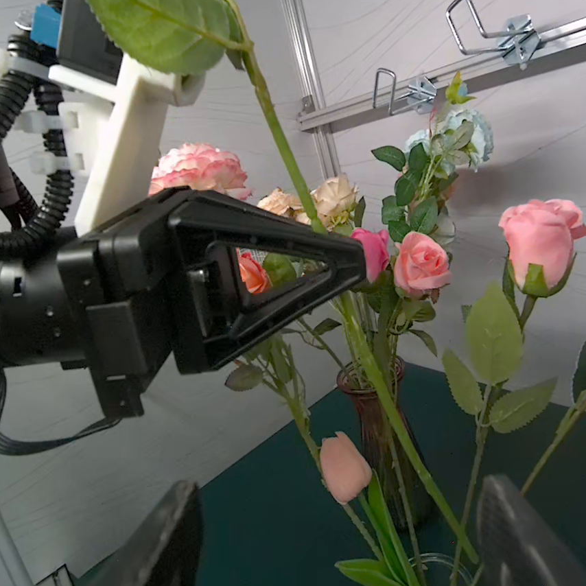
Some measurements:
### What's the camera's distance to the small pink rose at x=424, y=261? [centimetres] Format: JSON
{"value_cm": 42.8}

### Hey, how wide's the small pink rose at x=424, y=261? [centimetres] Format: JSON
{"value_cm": 5.2}

